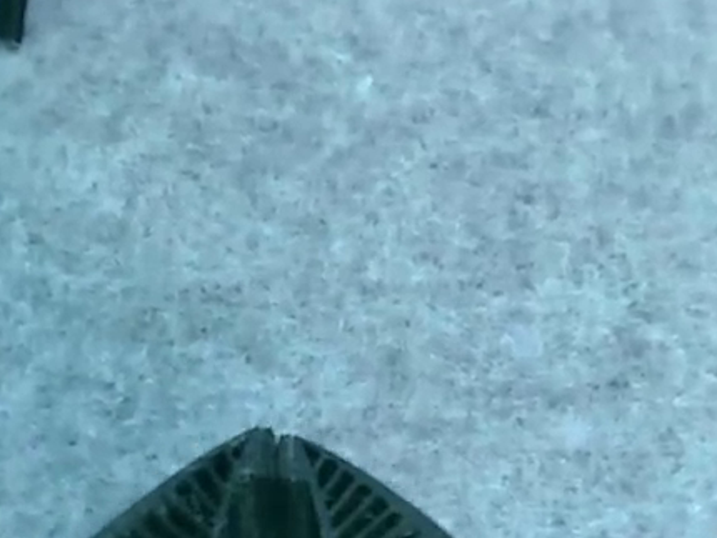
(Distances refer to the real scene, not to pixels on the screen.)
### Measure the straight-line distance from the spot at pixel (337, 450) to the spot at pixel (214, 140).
Around 0.060 m.

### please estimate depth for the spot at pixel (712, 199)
Around 0.151 m.

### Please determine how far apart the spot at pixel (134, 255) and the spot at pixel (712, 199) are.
Around 0.111 m.

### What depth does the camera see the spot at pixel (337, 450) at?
Around 0.129 m.

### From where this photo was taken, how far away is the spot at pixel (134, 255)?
Around 0.131 m.

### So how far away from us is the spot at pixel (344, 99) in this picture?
Around 0.143 m.

